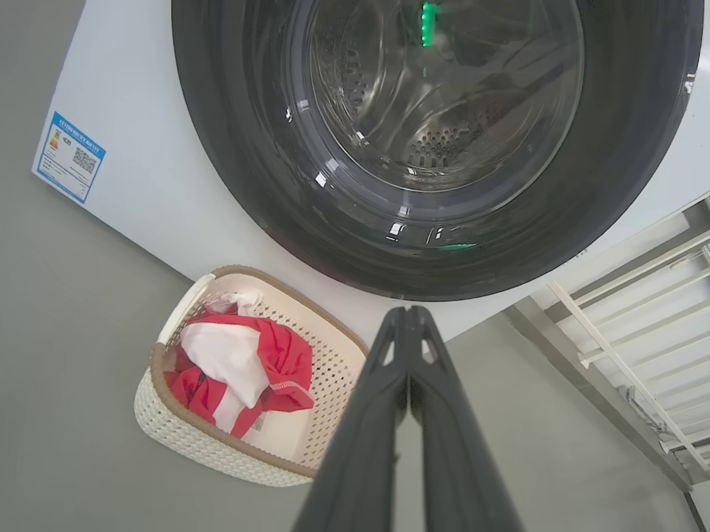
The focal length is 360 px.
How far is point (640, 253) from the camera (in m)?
1.472
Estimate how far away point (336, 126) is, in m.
0.440
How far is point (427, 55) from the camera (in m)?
0.407
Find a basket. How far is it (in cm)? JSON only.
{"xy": [240, 459], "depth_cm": 42.6}
